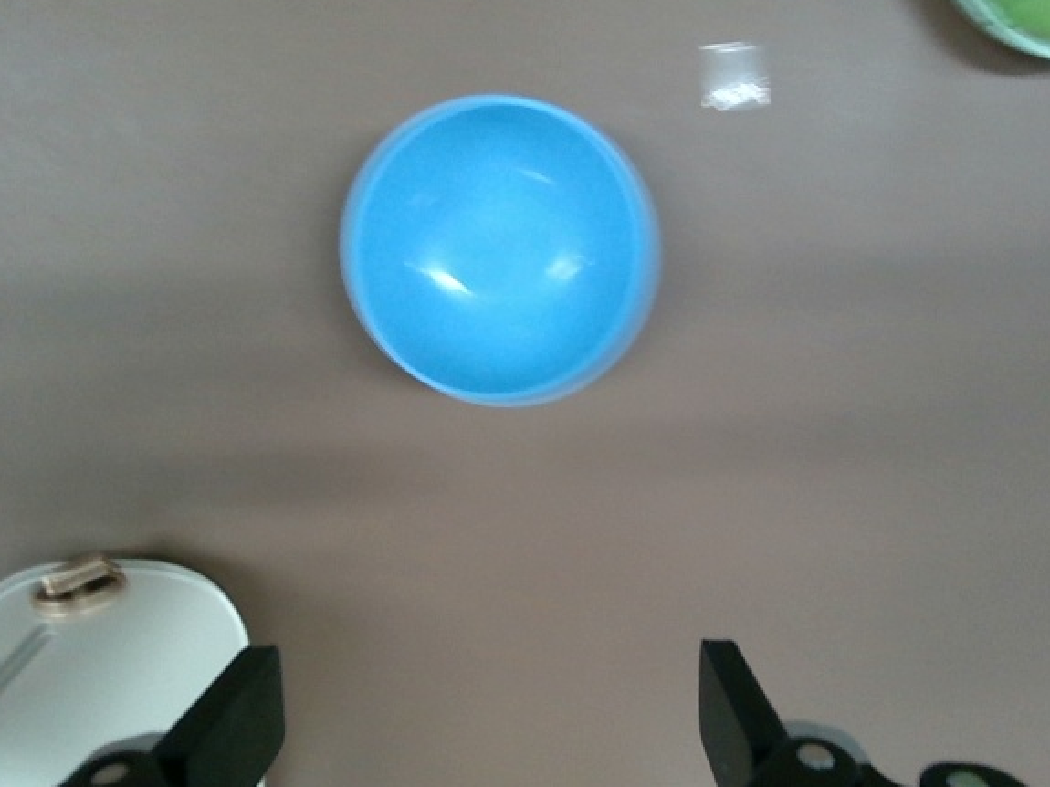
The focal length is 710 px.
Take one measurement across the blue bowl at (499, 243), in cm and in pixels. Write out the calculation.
Real size: about 13.8 cm
Edge pixels: (499, 95), (499, 404)
Apparent size = 404 - 95 = 309 px
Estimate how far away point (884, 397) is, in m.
0.411
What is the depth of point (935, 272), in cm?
39.5
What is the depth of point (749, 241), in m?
0.380
